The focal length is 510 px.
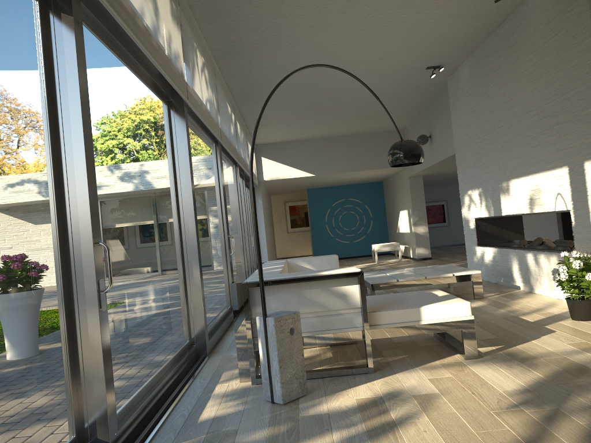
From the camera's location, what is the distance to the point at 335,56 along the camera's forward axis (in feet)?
20.8

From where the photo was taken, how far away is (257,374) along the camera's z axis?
3452 mm

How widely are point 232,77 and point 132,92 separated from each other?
367 cm

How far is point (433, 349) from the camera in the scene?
3656 millimetres

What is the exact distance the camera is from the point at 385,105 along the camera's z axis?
9.22m

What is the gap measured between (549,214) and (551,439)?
8175 mm

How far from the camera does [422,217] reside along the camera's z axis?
11.8 metres

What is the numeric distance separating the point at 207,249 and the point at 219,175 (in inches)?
55.8

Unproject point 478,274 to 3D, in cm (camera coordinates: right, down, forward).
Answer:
(201, 65, 563)

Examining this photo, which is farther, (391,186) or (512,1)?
(391,186)

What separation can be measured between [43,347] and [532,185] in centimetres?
497

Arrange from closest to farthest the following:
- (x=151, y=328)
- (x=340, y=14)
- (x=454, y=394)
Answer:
1. (x=454, y=394)
2. (x=151, y=328)
3. (x=340, y=14)

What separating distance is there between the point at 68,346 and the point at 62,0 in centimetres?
153

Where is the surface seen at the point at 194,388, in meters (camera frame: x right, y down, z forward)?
(-0.64, 1.11, 3.27)

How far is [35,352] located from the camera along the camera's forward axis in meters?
1.94

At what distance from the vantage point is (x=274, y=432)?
2.41m

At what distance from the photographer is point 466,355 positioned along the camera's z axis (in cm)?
329

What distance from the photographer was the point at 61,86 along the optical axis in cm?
229

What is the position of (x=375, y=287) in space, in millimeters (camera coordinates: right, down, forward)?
(879, 799, 5626)

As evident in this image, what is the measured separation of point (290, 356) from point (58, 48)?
6.33ft

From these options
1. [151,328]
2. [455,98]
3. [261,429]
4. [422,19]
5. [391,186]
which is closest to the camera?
[261,429]

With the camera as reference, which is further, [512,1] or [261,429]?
[512,1]

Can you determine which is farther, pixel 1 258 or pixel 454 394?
pixel 454 394
